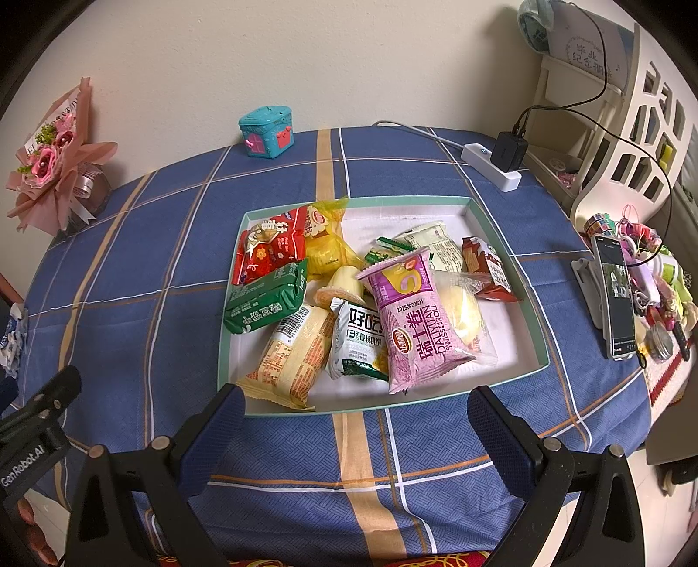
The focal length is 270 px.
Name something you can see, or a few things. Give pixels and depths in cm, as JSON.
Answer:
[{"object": "tray", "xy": [436, 213], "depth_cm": 32.4}, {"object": "small box", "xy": [265, 131], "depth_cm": 36.5}, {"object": "power strip", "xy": [493, 168], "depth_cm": 36.7}, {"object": "bench", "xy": [436, 454], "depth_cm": 18.8}]

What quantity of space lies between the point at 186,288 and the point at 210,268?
38mm

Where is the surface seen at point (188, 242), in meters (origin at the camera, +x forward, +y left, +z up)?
(0.313, 0.229, 0.088)

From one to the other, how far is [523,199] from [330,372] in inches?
16.54

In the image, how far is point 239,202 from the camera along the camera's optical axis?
1.149ft

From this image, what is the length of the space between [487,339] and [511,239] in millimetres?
178

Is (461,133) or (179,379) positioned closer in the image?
(179,379)

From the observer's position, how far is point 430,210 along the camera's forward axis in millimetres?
320

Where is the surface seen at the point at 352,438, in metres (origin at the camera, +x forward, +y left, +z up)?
(0.198, 0.001, -0.107)

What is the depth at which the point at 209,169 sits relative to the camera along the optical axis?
1.362ft

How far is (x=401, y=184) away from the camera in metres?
0.364

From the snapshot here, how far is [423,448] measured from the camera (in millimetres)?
191

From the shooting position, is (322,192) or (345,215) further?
(322,192)

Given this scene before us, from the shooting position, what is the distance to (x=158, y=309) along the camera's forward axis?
10.22 inches

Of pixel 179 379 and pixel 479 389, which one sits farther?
pixel 179 379

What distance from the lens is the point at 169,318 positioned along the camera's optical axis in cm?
25.4

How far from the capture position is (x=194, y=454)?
2.38 inches

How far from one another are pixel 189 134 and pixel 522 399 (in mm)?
729
